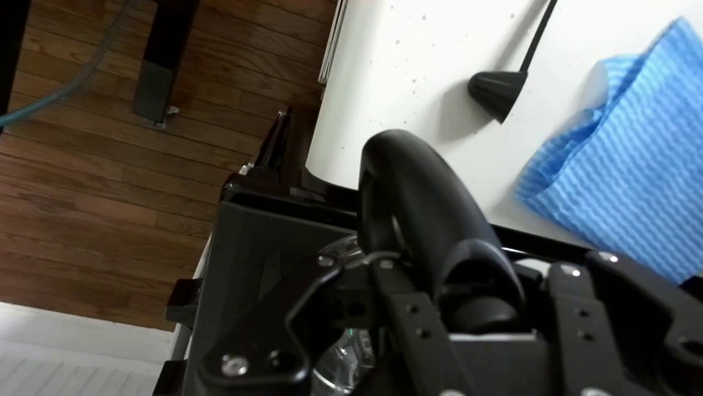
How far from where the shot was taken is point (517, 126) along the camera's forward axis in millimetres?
278

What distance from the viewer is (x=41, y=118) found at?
3.541 ft

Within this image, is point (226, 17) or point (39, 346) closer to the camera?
point (226, 17)

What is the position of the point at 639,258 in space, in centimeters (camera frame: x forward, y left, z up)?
(31.1, -21.9, -4.4)

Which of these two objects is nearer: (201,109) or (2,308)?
(201,109)

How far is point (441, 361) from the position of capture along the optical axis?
7.7cm

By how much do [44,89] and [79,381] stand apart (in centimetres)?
77.5

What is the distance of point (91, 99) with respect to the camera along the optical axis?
107.7 cm

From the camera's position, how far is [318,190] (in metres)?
0.292

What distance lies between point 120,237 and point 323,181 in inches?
45.63

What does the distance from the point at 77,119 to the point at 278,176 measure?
1043 mm

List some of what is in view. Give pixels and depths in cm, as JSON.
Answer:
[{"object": "black handle", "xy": [434, 200], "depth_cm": 13.8}]

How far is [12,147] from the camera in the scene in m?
1.095

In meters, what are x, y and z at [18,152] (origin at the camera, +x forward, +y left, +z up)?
(1.101, 0.918, 0.132)

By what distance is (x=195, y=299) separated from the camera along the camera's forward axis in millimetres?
346

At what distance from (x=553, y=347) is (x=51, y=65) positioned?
132.1cm

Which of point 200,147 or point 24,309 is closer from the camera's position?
point 200,147

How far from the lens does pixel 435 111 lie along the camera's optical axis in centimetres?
26.6
